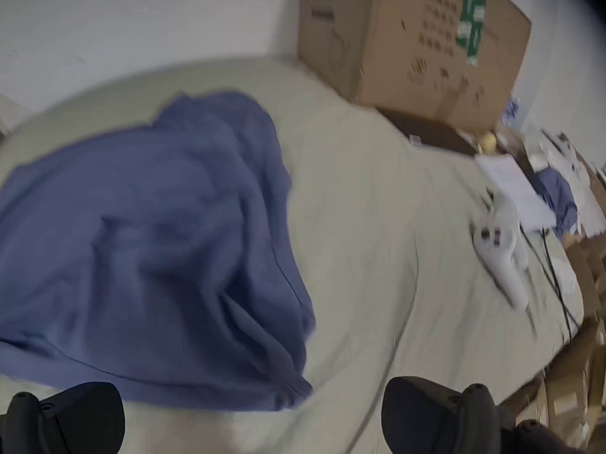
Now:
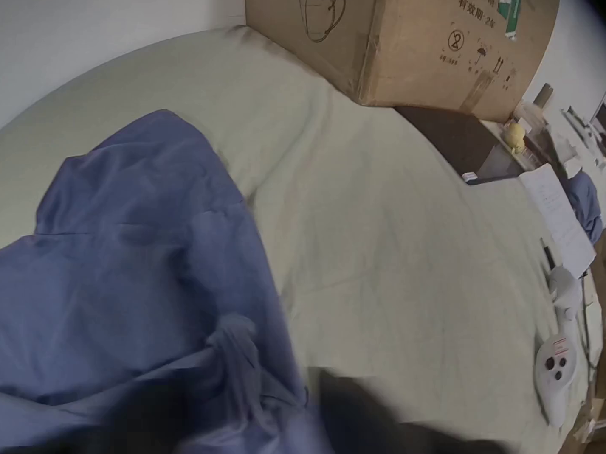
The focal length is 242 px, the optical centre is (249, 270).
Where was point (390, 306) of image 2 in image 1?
[337, 166]
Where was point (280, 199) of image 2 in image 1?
[290, 127]
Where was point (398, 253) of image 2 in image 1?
[347, 152]
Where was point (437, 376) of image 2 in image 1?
[366, 198]
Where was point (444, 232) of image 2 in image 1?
[382, 154]
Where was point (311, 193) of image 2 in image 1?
[306, 128]
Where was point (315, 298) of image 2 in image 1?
[298, 155]
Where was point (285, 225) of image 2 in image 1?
[290, 134]
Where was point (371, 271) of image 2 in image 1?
[329, 154]
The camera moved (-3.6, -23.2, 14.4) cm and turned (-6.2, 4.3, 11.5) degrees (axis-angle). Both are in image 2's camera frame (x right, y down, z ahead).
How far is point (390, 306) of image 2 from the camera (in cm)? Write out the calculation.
In image 1: (337, 166)
Lens distortion: too large to triangulate
Depth by eye ≈ 15.9 cm
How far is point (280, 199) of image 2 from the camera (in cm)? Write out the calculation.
In image 1: (290, 127)
Lens distortion: too large to triangulate
Depth by eye ≈ 19.8 cm
